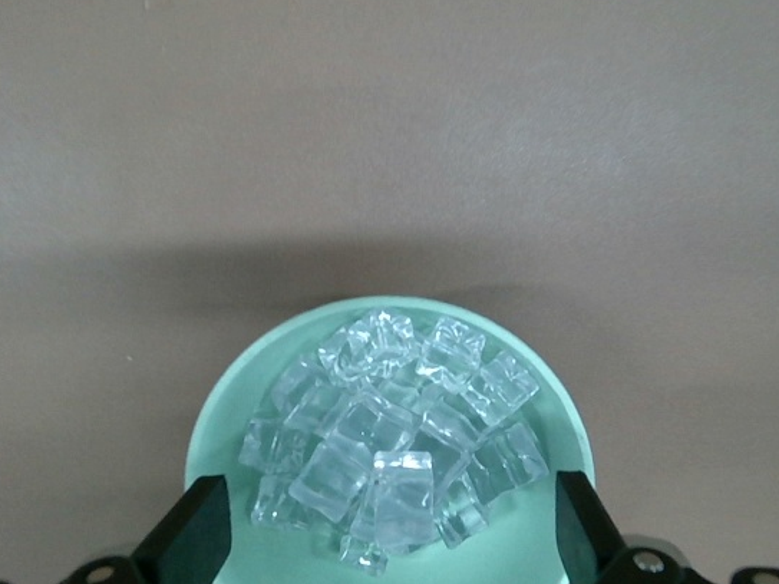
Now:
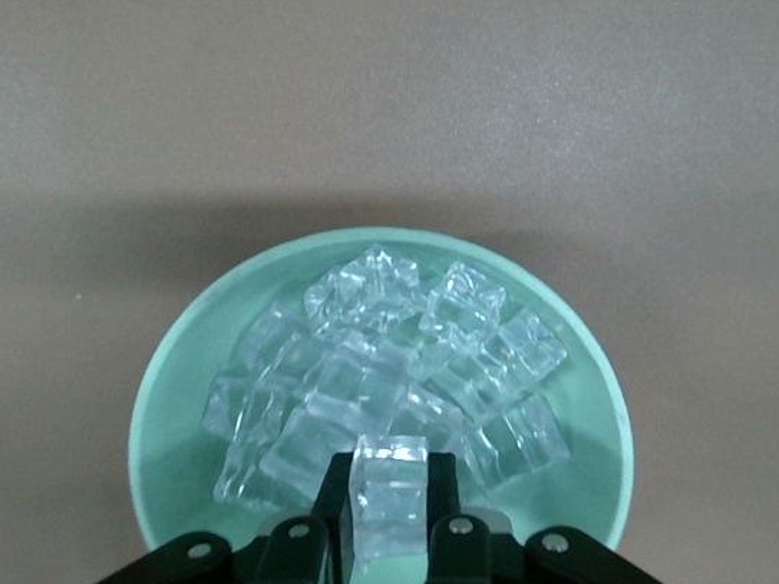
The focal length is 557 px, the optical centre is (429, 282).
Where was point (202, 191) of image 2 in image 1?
[230, 264]
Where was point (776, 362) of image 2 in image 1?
[722, 383]
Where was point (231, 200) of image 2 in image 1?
[254, 270]
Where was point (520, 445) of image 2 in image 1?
[505, 466]
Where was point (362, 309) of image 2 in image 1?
[369, 359]
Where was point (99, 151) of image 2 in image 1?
[143, 235]
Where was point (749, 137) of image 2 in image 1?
[682, 196]
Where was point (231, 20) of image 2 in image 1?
[250, 125]
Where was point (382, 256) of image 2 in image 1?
[382, 315]
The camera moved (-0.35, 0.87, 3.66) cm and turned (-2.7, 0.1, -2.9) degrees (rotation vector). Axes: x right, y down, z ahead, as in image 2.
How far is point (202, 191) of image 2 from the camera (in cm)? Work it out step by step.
Same point in image 1: (230, 264)
Lens distortion: small
Corrected for the turn = (230, 264) rotated by (2.7, -0.1, 2.9) degrees = (230, 228)
Disparity in y = 228 − 191 = 37 px
Pixels from centre = 228 − 282 = -54 px
Depth = (focal length × move down − pixels from centre × move ahead) / disparity = (557 × 0.87 − (-54) × 3.66) / 37 = (484.59 − (-197.64)) / 37 = 682.23 / 37 = 18.4 cm
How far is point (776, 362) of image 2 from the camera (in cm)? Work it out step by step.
Same point in image 1: (722, 383)
Lens distortion: small
Corrected for the turn = (722, 383) rotated by (2.7, -0.1, 2.9) degrees = (714, 371)
Disparity in x = 714 − 776 = -62 px
Pixels from centre = 714 − 429 = 285 px
Depth = (focal length × move right − pixels from centre × move ahead) / disparity = (557 × (-0.35) − 285 × 3.66) / (-62) = (-194.95 − 1043.1) / (-62) = -1238.05 / (-62) = 20.0 cm
